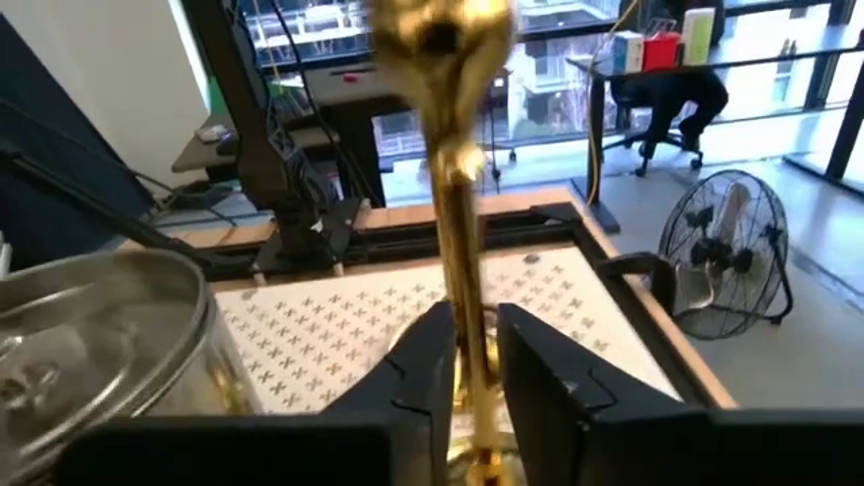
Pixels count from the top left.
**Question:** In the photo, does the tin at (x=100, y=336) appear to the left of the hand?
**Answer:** yes

